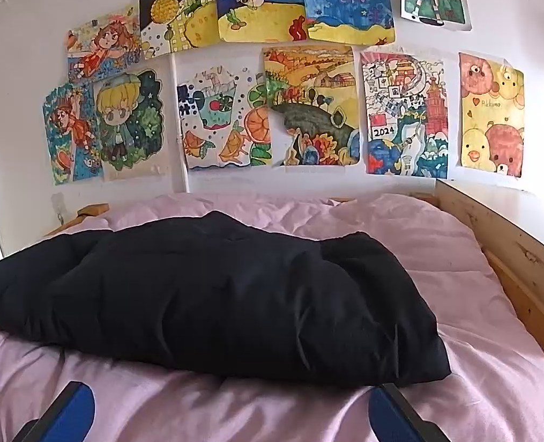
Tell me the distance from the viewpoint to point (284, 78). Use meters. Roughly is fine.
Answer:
0.88 meters
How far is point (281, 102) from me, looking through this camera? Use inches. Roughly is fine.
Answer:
36 inches
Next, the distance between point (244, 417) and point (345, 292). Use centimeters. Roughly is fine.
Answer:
14 centimeters
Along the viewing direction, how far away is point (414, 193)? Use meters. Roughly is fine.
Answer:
0.93 meters
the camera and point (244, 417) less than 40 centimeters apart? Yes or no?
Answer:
yes
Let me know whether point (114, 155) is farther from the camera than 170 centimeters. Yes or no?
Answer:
no
